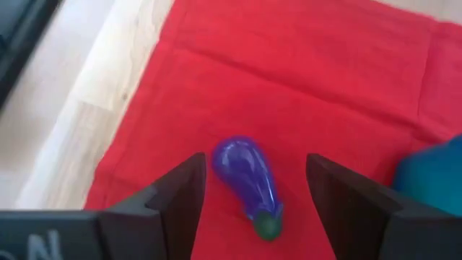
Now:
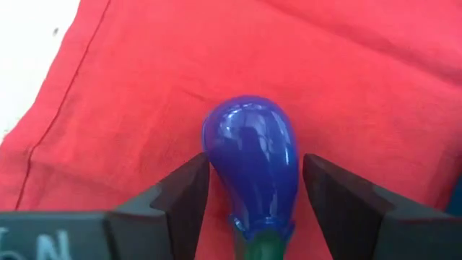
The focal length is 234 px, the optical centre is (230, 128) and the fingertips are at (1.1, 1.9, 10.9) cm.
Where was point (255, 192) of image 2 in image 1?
[249, 192]
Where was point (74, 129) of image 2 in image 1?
[137, 156]
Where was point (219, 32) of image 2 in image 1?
[226, 94]
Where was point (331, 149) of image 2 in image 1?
[299, 166]
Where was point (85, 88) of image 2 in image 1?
[143, 130]
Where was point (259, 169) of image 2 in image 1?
[249, 180]
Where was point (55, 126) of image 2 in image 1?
[126, 155]
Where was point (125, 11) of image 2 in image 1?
[168, 82]
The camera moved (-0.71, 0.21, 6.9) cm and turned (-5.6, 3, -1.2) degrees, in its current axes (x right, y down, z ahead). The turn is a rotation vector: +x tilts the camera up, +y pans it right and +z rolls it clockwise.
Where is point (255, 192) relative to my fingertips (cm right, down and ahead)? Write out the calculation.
Same point in image 1: (249, 192)
Lens distortion: small
Without the rotation = (249, 192) rotated by (5.6, -3, 1.2) degrees = (235, 168)
Parallax in y = 168 − 192 = -24 px
Pixels from centre = 168 − 128 = 40 px
Depth = (focal length × move down − pixels from centre × move ahead) / parallax = (234 × 0.21 − 40 × 6.9) / (-24) = (49.14 − 276) / (-24) = -226.86 / (-24) = 9.5 cm
Right of the camera = (x − centre x) × depth / focal length = (255 − 230) × 9.5 / 234 = 1.0 cm
Down from the camera = (y − centre y) × depth / focal length = (192 − 128) × 9.5 / 234 = 2.6 cm
From the fingertips = (right, down, depth) − fingertips = (1.0, 2.6, 9.5) − (1.1, 1.9, 10.9) = (-0.1, 0.7, -1.4) cm
Would the fingertips close on that exact spot? yes
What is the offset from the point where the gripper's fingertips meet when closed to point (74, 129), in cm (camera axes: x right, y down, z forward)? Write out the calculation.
Same point in image 1: (137, 156)
Lens distortion: small
Without the rotation = (137, 156) rotated by (5.6, -3, 1.2) degrees = (123, 131)
Parallax in x = 123 − 74 = 49 px
Pixels from centre = 123 − 230 = -107 px
Depth = (focal length × move right − pixels from centre × move ahead) / parallax = (234 × (-0.71) − (-107) × 6.9) / 49 = (-166.14 − (-738.3)) / 49 = 572.16 / 49 = 11.7 cm
Right of the camera = (x − centre x) × depth / focal length = (74 − 230) × 11.7 / 234 = -7.8 cm
Down from the camera = (y − centre y) × depth / focal length = (129 − 128) × 11.7 / 234 = 0.0 cm
From the fingertips = (right, down, depth) − fingertips = (-7.8, 0.0, 11.7) − (1.1, 1.9, 10.9) = (-8.9, -1.9, 0.8) cm
Would the fingertips close on that exact spot? no
